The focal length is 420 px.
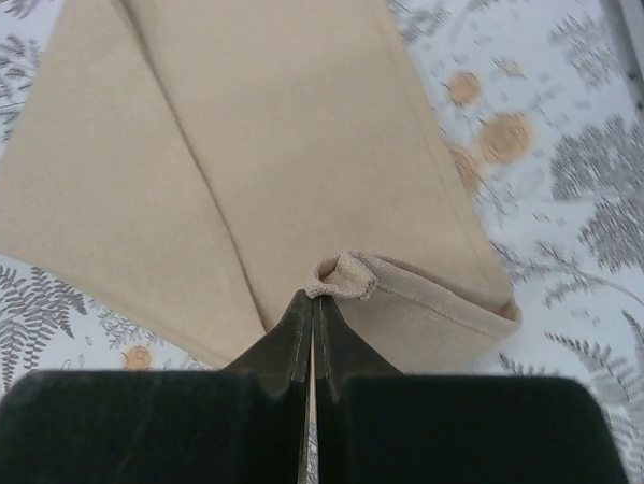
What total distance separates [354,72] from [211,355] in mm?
203

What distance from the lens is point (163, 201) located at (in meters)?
0.28

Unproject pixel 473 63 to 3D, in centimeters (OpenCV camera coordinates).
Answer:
(9.2, -10.8, 25.6)

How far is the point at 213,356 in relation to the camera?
0.896ft

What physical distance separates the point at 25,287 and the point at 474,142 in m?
0.32

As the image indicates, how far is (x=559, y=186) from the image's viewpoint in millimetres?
246

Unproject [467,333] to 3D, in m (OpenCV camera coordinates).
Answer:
(0.078, 0.049, 0.226)

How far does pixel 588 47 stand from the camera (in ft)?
0.81

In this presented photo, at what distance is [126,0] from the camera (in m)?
0.29

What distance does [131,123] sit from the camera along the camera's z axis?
28.7 centimetres

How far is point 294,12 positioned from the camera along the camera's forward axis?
0.27 m

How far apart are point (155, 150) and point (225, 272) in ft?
0.32

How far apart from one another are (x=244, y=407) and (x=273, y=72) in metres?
0.27

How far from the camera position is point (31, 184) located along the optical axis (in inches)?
11.67

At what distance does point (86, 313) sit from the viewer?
28.9 cm

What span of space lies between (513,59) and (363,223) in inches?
5.20

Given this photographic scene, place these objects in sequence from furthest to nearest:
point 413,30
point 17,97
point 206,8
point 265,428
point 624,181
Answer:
1. point 17,97
2. point 206,8
3. point 413,30
4. point 624,181
5. point 265,428

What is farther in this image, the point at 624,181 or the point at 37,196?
the point at 37,196

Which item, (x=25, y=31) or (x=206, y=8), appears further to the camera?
(x=25, y=31)

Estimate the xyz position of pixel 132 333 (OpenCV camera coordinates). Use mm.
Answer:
(-128, 62, 283)

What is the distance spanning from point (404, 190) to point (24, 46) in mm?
296

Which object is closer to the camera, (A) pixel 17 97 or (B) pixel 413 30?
(B) pixel 413 30

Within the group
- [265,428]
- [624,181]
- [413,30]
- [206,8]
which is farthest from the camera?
[206,8]
